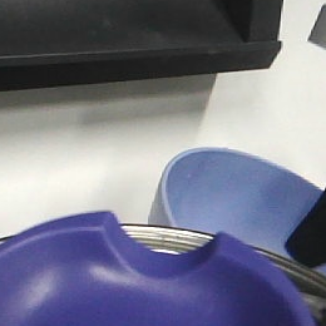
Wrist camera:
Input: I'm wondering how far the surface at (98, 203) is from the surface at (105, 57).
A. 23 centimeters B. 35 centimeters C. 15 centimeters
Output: C
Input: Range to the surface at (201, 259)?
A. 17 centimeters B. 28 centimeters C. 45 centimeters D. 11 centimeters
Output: D
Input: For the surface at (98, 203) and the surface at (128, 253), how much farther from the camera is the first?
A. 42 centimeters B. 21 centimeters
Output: A
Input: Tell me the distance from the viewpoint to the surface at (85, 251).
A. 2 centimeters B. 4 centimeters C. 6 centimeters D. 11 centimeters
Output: D
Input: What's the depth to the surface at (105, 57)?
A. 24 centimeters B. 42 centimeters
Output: B
